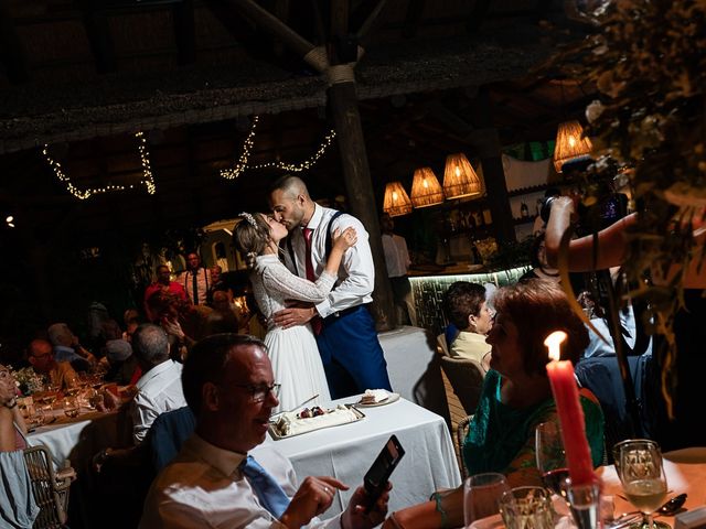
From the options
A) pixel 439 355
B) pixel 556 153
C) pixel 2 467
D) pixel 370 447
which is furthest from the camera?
pixel 556 153

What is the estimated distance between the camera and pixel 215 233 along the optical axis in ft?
72.5

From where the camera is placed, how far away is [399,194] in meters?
11.3

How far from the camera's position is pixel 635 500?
4.44ft

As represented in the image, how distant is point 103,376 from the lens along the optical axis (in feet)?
20.8

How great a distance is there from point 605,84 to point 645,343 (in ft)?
5.57

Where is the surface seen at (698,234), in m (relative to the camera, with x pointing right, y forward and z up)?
(0.66, 1.44, 0.06)

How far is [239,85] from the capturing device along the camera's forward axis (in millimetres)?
6359

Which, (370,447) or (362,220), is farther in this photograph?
(362,220)

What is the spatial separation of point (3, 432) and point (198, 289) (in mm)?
6188

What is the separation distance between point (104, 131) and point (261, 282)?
103 inches

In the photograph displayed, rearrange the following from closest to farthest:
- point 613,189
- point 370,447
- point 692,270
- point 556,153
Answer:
point 613,189
point 692,270
point 370,447
point 556,153

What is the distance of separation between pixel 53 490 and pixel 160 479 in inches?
107

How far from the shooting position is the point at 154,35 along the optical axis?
22.6ft

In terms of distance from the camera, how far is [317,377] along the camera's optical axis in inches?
161

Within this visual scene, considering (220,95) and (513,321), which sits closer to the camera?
(513,321)

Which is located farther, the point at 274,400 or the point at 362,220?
the point at 362,220

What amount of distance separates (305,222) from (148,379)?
1243 millimetres

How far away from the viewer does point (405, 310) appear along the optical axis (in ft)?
35.6

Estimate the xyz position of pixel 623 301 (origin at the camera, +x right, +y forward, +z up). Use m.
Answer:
(0.35, 0.97, -0.05)

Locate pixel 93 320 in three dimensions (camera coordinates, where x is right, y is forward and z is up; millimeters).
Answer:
(-4160, 12008, -892)

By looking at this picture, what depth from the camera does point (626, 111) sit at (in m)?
1.00

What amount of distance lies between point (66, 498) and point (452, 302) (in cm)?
246
